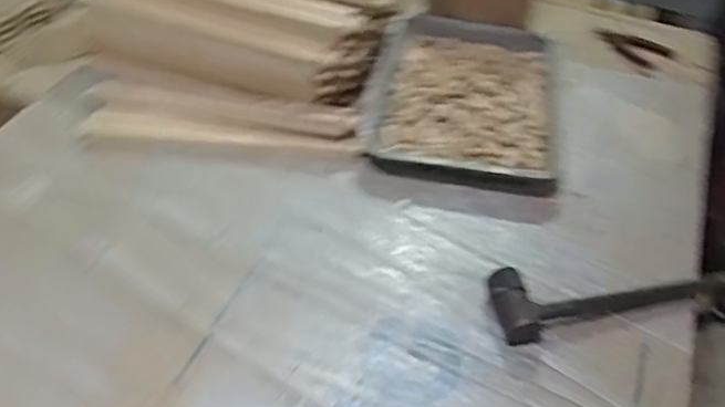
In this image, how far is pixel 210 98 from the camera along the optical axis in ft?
3.47

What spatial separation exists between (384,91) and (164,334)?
538mm

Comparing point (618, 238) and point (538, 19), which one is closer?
point (618, 238)

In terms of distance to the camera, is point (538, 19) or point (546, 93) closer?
point (546, 93)

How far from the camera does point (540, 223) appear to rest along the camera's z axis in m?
0.96

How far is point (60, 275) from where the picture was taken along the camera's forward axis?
0.85 meters

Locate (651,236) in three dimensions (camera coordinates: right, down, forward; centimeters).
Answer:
(40.5, 4.6, 95.3)

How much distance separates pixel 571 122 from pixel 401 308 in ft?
1.48

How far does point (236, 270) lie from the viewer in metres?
0.88

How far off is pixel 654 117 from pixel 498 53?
291 millimetres

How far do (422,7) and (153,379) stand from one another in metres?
0.83

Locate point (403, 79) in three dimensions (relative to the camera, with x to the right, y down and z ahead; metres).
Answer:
(0.069, -0.209, 1.162)

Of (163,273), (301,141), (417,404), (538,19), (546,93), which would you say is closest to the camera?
(417,404)

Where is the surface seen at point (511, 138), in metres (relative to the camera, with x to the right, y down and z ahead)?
(0.231, -0.100, 1.061)

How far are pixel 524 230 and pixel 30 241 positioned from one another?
633 millimetres

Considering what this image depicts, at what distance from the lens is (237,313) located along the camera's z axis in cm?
84.3

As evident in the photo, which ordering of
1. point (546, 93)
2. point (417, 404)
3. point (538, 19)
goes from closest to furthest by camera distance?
point (417, 404) → point (546, 93) → point (538, 19)

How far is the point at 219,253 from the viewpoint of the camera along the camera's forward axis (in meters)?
0.89

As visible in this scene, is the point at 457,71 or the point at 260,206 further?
the point at 457,71

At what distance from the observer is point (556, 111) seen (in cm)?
110.7

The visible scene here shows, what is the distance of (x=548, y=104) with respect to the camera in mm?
1120

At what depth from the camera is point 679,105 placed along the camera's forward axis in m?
1.18

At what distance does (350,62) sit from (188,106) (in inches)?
9.75
